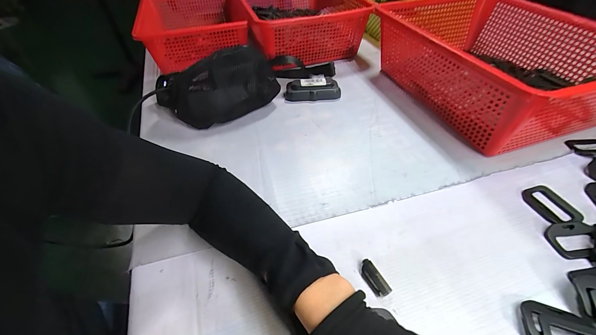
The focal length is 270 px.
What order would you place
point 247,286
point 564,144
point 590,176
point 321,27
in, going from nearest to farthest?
point 247,286 < point 590,176 < point 564,144 < point 321,27

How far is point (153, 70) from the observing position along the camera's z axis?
0.63m

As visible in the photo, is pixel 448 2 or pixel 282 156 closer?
pixel 282 156

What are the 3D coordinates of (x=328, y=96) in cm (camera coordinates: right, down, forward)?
(6.1, -14.2, 53.9)

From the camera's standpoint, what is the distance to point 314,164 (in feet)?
1.35

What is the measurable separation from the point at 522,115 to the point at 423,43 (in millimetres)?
205

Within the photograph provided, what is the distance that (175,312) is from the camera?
0.887 ft

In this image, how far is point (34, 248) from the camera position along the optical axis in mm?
175

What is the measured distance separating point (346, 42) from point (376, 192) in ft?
1.40

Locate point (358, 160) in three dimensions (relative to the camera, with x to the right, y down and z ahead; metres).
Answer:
(0.093, -0.011, 0.416)

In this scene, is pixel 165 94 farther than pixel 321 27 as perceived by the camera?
No

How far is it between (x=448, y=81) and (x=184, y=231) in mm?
454

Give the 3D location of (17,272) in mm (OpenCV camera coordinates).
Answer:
(-180, 67, 174)

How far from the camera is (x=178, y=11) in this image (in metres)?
0.77

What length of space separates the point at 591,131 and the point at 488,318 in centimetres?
43.4

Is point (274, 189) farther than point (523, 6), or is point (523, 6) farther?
point (523, 6)

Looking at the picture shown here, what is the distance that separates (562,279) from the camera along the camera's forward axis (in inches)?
11.27

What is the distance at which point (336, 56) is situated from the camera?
664mm

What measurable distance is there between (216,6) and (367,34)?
0.44m

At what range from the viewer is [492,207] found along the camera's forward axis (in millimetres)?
353

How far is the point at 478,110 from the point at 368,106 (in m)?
0.18

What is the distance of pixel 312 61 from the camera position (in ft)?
2.08

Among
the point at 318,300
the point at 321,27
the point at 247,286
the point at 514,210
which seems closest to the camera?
the point at 318,300
